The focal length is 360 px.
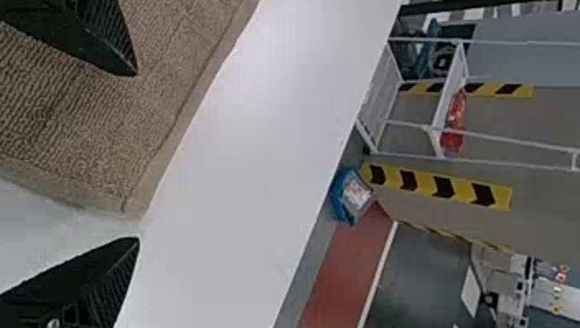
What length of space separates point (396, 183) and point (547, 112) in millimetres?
828

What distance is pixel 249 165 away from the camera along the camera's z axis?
280 mm

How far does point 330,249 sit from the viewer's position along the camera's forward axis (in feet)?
7.053

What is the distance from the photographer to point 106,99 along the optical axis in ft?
0.593

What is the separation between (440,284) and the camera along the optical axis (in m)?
4.414

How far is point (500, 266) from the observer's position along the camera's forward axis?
6.213 meters

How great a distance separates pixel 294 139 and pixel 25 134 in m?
0.204

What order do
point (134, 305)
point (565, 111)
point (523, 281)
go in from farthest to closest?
point (523, 281) > point (565, 111) > point (134, 305)

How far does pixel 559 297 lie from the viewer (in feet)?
34.474

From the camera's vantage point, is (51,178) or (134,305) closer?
(51,178)

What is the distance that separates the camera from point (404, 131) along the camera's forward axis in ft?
7.163

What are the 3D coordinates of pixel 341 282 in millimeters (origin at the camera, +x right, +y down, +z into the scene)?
(331, 764, 2339)

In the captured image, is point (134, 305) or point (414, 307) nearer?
point (134, 305)

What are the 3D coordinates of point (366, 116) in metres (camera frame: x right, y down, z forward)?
(0.427, -0.270, 2.025)

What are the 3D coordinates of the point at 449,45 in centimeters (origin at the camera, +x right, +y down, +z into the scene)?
(104.8, -78.6, 237.9)

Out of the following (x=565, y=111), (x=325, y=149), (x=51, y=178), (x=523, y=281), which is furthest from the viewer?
(x=523, y=281)

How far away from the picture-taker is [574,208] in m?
1.599

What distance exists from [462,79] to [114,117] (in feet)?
6.963

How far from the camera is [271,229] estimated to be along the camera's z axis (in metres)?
0.313

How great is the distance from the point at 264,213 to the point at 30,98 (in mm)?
190

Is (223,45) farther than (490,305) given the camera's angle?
No

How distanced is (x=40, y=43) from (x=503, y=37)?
2.549 metres

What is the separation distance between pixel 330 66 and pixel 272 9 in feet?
0.303
